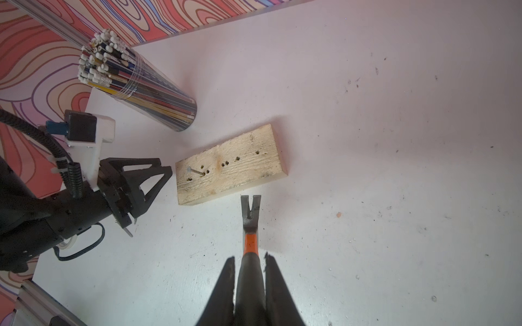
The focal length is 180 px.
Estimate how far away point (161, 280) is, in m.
0.362
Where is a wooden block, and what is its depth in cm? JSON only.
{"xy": [242, 163], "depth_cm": 30.5}
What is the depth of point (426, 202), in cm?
23.4
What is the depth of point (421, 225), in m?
0.231
